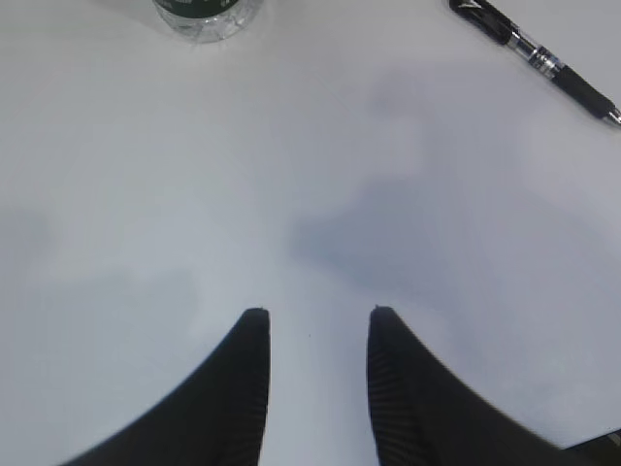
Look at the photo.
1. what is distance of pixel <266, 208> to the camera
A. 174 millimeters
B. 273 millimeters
B. 273 millimeters
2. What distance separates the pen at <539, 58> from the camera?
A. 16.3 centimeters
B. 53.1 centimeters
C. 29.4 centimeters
C. 29.4 centimeters
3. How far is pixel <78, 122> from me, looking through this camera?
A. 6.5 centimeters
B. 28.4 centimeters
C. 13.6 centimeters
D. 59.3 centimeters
B. 28.4 centimeters
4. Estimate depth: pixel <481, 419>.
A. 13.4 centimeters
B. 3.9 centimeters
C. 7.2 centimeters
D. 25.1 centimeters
C. 7.2 centimeters
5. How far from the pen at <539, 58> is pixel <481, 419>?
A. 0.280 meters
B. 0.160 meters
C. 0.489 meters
A. 0.280 meters
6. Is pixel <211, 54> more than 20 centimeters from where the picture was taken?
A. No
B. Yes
B. Yes
